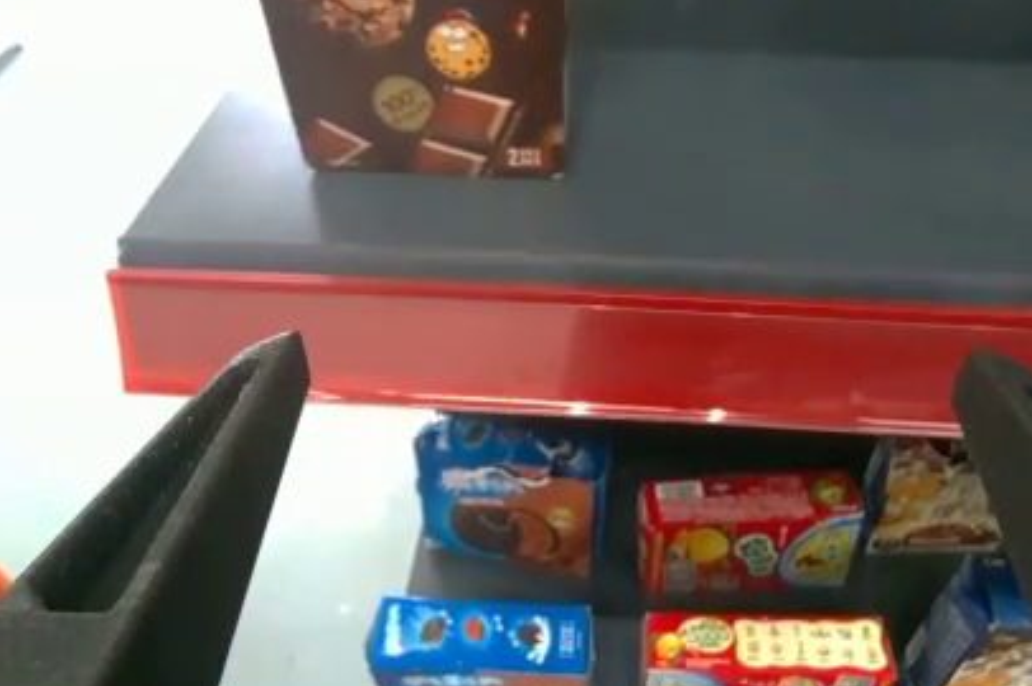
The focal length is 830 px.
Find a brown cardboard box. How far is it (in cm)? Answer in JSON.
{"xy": [415, 29], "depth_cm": 24.0}
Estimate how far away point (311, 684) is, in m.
1.088
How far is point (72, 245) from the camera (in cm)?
167.8
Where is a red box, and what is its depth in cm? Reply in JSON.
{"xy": [748, 532], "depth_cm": 56.7}
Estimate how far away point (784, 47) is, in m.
0.332
